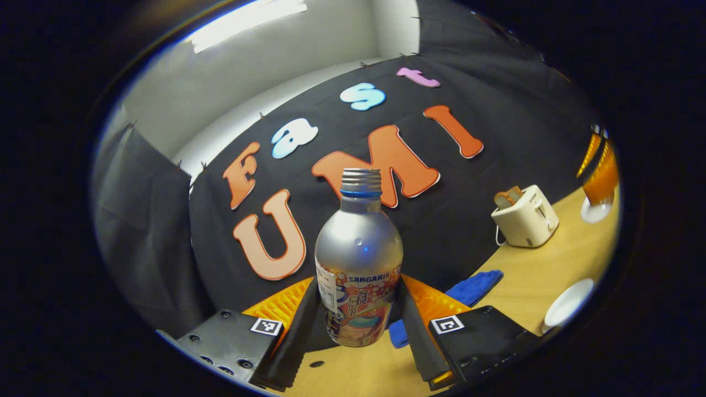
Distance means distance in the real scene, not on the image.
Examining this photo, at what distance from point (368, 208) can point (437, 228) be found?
48.2cm

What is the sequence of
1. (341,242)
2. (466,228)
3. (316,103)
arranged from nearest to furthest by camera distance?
(341,242) < (466,228) < (316,103)

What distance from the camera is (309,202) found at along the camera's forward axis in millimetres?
572

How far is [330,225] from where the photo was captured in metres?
0.115

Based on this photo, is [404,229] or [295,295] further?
[404,229]

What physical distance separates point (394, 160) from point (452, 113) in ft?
1.309

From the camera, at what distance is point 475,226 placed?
503 mm

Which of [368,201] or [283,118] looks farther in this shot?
[283,118]

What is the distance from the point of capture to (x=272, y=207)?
0.590 m

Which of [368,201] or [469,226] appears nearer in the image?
[368,201]

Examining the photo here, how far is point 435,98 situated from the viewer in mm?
635

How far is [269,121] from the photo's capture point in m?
0.827

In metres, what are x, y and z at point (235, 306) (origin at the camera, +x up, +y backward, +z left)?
(-0.469, -0.462, 0.460)

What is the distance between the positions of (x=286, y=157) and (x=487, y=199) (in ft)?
2.651

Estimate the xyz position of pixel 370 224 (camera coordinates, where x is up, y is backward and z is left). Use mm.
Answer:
(-15, -107, -11)

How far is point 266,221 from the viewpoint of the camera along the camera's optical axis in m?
0.581

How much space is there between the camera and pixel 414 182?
1.815 feet

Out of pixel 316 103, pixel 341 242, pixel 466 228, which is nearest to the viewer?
pixel 341 242

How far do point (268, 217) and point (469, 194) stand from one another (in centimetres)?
73.1

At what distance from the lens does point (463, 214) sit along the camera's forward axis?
0.516 m

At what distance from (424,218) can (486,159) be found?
0.371m

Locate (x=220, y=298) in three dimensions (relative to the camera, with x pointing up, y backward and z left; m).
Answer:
(-0.459, -0.477, 0.557)

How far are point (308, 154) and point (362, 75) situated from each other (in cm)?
74.3
